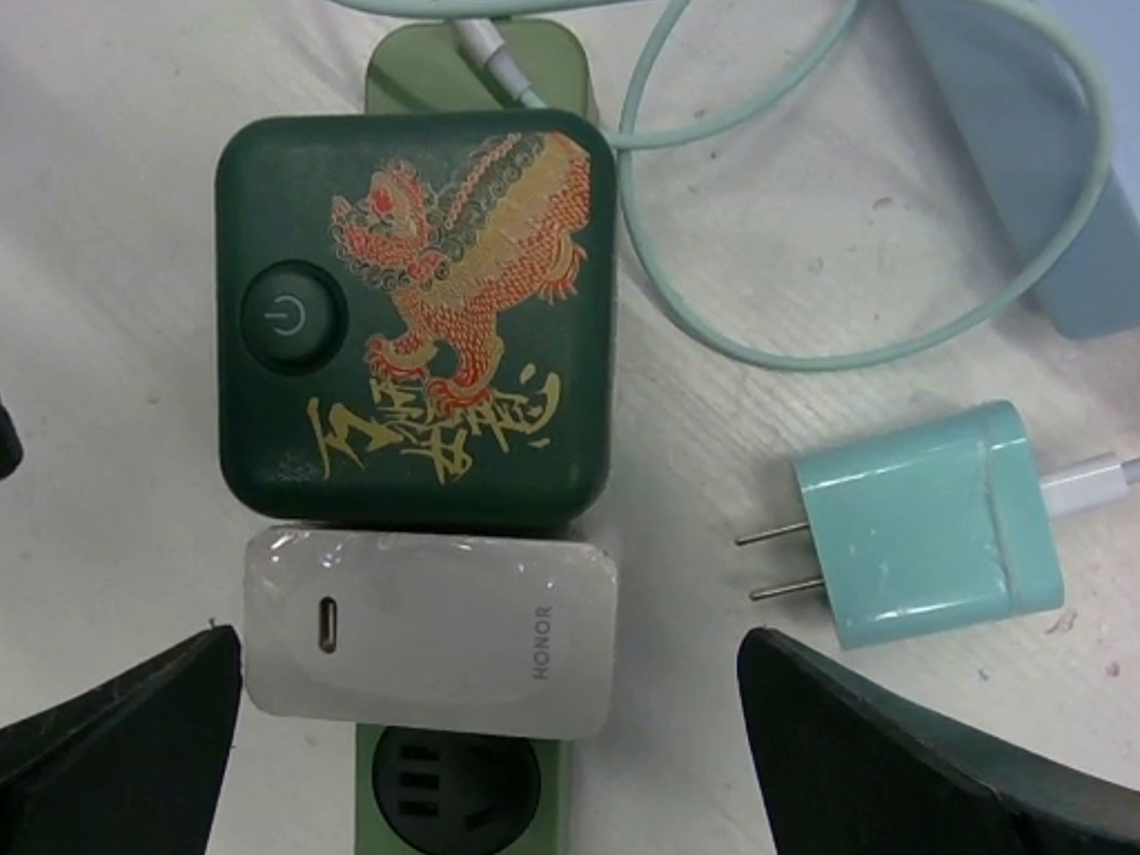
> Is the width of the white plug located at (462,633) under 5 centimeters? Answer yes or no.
Yes.
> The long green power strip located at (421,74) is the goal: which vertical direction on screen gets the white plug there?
up
